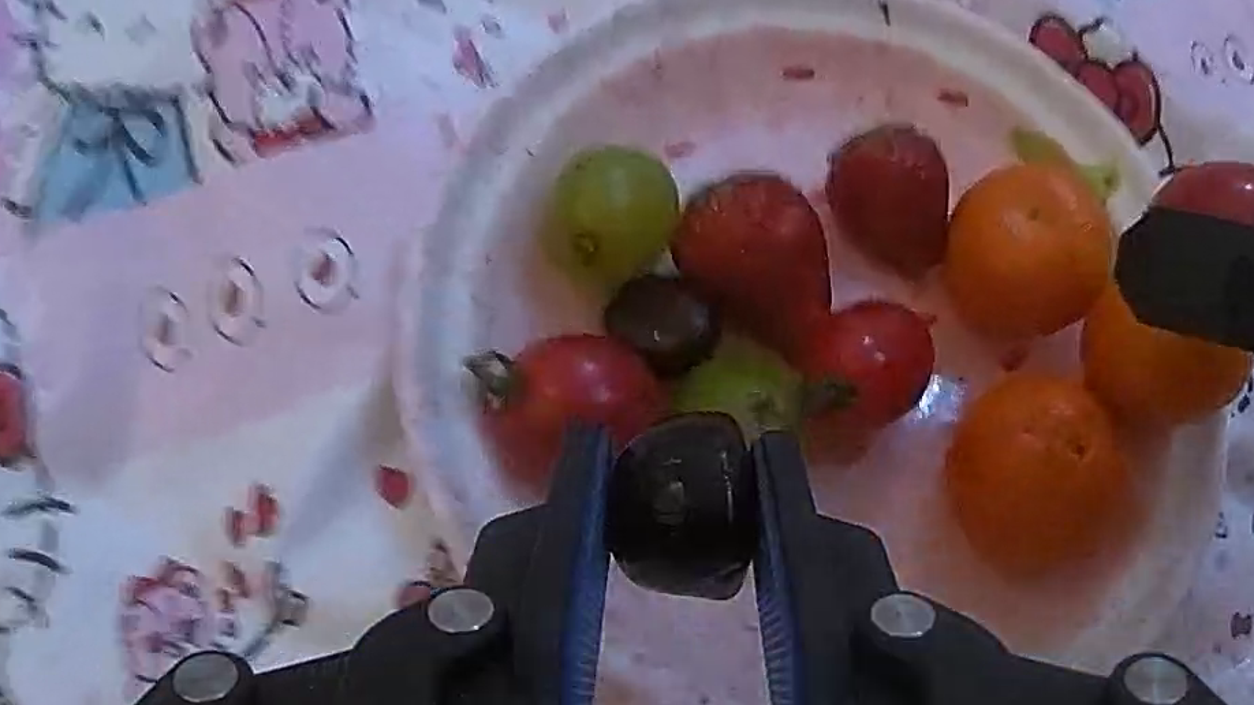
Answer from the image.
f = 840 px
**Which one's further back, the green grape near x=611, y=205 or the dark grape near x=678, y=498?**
green grape

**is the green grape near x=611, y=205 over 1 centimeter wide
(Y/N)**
Y

